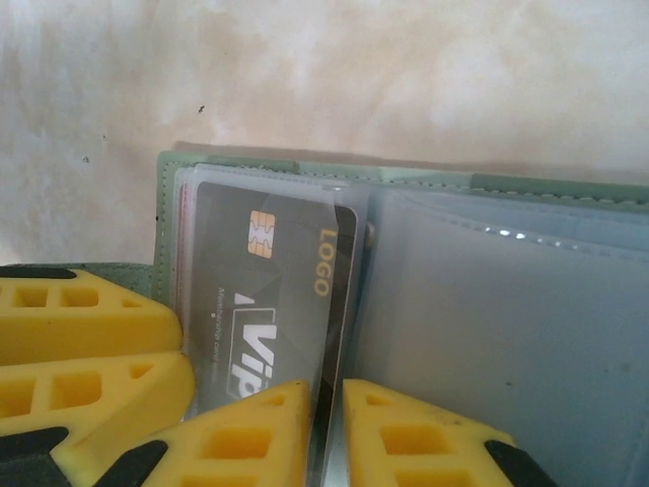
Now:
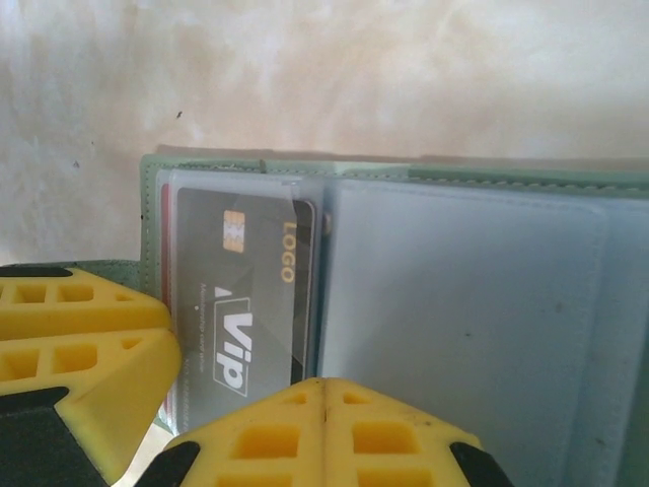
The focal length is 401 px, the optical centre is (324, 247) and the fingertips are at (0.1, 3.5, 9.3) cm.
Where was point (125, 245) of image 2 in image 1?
[136, 245]
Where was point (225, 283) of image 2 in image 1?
[247, 290]
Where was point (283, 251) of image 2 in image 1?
[318, 261]
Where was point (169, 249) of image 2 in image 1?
[185, 251]
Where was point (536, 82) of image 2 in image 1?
[631, 81]
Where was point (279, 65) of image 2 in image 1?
[317, 57]
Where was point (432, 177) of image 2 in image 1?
[499, 188]
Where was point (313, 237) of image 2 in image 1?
[355, 249]
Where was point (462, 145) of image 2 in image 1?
[534, 151]
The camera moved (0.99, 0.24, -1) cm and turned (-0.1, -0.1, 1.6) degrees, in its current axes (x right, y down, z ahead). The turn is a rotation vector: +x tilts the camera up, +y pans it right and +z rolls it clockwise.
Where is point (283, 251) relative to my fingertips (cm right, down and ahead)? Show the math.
Same point in image 1: (318, 261)
Lens distortion: small
With the camera's turn undone = (318, 261) rotated by (0.1, 0.1, -1.6) degrees = (319, 260)
Shift in x = 319 - 283 = 36 px
Pixels from centre = 319 - 324 = -5 px
Depth = (focal length * move right - pixels from centre * move ahead) / shift = (401 * 0.99 - (-5) * (-1)) / 36 = (396.99 - 5) / 36 = 391.99 / 36 = 10.9 cm
Right of the camera = (x - centre x) * depth / focal length = (283 - 324) * 10.9 / 401 = -1.1 cm
Down from the camera = (y - centre y) * depth / focal length = (251 - 247) * 10.9 / 401 = 0.1 cm
Offset = (right, down, depth) - fingertips = (-1.1, 0.1, 10.9) - (0.1, 3.5, 9.3) = (-1.2, -3.4, 1.6) cm
Between the fingers? no
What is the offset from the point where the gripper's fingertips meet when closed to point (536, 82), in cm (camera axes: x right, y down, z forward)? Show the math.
Same point in image 1: (631, 81)
Lens distortion: small
With the camera's turn undone = (631, 81) rotated by (0.1, 0.1, -1.6) degrees = (628, 71)
Shift in x = 628 - 536 = 92 px
Pixels from centre = 628 - 324 = 304 px
Depth = (focal length * move right - pixels from centre * move ahead) / shift = (401 * 0.99 - 304 * (-1)) / 92 = (396.99 - (-304)) / 92 = 700.99 / 92 = 7.6 cm
Right of the camera = (x - centre x) * depth / focal length = (536 - 324) * 7.6 / 401 = 4.0 cm
Down from the camera = (y - centre y) * depth / focal length = (82 - 247) * 7.6 / 401 = -3.1 cm
Offset = (right, down, depth) - fingertips = (4.0, -3.1, 7.6) - (0.1, 3.5, 9.3) = (3.9, -6.6, -1.7) cm
Between the fingers? no
